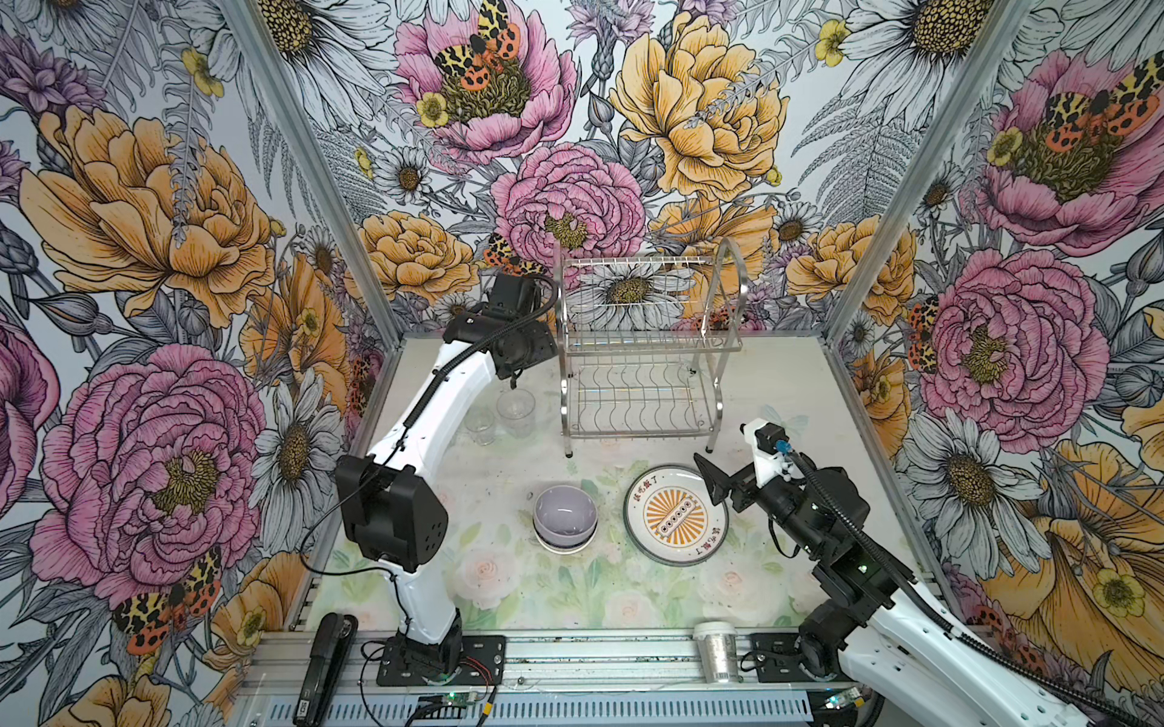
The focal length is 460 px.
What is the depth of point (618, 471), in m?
0.98
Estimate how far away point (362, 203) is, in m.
1.00
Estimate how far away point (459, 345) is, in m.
0.58
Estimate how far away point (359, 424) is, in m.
1.11
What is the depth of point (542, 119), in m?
0.88
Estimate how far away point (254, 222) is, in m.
0.77
